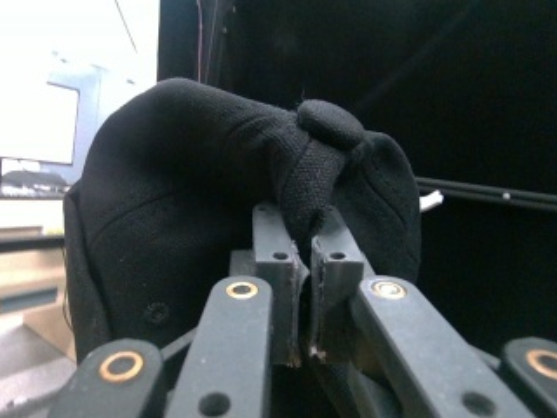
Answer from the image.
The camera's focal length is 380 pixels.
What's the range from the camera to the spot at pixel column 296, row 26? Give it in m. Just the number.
1.42
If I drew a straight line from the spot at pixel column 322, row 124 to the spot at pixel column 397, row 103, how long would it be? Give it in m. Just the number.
1.25
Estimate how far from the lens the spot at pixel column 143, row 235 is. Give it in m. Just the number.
0.12
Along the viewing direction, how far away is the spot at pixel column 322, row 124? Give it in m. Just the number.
0.11
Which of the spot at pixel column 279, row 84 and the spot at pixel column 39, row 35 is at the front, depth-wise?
spot at pixel column 279, row 84
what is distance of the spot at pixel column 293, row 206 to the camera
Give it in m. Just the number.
0.10
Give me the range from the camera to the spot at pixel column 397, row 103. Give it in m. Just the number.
1.26
